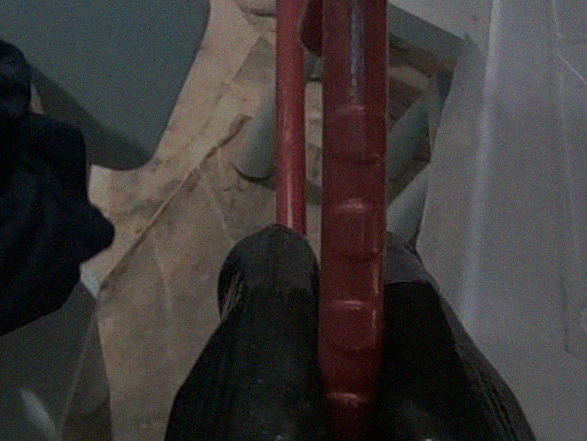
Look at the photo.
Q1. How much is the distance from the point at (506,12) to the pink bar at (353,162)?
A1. Roughly 27.4 centimeters

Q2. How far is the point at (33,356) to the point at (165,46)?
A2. Roughly 31.3 centimeters

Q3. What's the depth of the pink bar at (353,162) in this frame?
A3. Roughly 6.3 centimeters

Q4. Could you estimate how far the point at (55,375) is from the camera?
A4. Roughly 53.9 centimeters

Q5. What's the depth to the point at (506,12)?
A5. Roughly 29.8 centimeters

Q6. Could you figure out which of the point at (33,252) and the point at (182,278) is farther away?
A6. The point at (182,278)

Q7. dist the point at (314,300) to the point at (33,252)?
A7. Roughly 23.5 centimeters

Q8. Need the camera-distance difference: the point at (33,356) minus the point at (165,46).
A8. Roughly 11.3 centimeters

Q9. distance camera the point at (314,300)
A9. Roughly 7.0 centimeters

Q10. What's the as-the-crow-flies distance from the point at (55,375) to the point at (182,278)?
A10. Roughly 42.6 centimeters

